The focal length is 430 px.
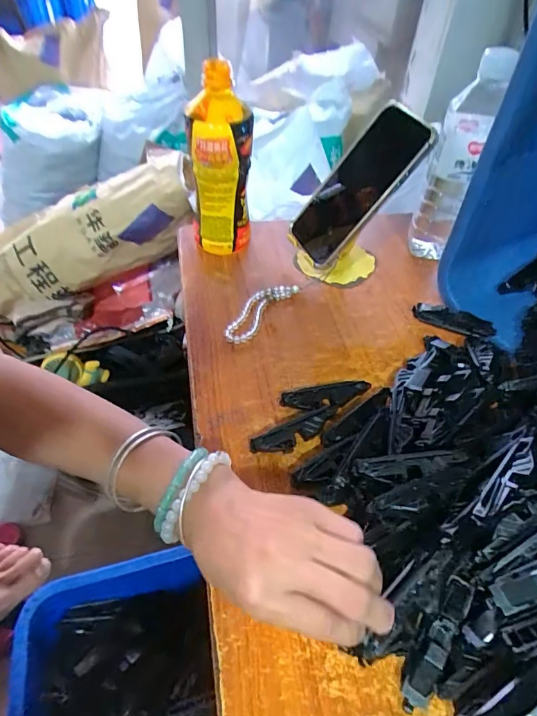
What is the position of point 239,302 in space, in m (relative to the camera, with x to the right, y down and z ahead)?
(-0.032, -0.059, 0.468)

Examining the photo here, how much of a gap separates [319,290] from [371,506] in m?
0.277

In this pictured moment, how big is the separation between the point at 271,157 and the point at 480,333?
679 millimetres

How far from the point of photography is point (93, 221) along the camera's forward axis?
742mm

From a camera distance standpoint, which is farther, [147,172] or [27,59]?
[27,59]

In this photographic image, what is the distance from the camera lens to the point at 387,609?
220 mm

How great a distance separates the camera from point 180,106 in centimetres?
109.2

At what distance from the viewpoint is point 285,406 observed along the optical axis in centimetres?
38.3

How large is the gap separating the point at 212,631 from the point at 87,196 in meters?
0.739

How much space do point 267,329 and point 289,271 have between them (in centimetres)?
9.9

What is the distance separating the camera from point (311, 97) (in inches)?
45.10

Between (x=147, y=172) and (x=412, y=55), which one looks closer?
(x=147, y=172)

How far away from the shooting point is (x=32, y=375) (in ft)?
1.054

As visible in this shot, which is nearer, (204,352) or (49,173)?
(204,352)

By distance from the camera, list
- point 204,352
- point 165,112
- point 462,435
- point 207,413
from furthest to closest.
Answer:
point 165,112
point 204,352
point 207,413
point 462,435

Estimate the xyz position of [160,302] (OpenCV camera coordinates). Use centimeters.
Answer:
(-20.0, -10.3, 80.3)

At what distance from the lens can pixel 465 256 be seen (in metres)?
0.466

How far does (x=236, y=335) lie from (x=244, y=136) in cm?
21.2

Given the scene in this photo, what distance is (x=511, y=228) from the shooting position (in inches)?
18.47

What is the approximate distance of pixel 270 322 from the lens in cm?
45.7

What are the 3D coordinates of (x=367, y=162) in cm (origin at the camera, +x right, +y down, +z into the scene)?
(12.3, -24.2, 53.6)

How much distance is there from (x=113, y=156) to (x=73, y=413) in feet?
3.508

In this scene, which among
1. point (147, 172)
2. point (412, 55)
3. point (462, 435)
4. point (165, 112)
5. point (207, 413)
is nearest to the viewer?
point (462, 435)
